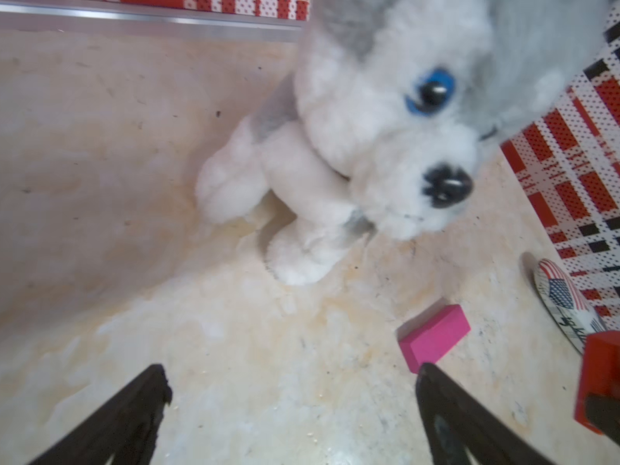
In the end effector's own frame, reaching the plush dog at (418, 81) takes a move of 4.2 centimetres right, 9.0 centimetres up and 3.4 centimetres forward.
